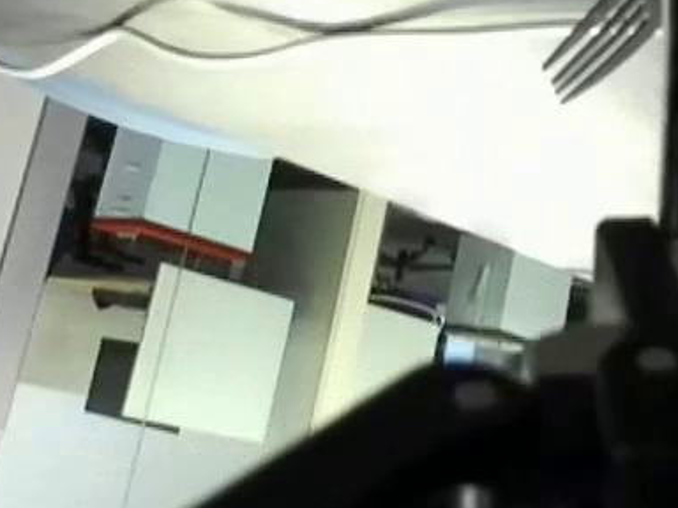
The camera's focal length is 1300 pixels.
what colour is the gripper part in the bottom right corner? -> It's black.
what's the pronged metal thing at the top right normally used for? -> eating food
What's the distance between the separate fork at (606,34) and the surface at (315,270)? Answer in m. Number only. -> 4.86
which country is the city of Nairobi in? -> Kenya
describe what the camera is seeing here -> A tilted view past a dark gripper shows a pale surface with metal tines at the top right, thin cables along the top, and an office-like room with light cabinets and panels below.
Is the separate fork at (606,34) nearer than 0.68 meters to the camera or not? -> yes
From the camera's viewpoint, is the surface at (230,39) closer in than the surface at (399,395)? -> no
I'd like to know which is nearer the camera: the surface at (648,295) or the surface at (198,209). -> surface at (648,295)
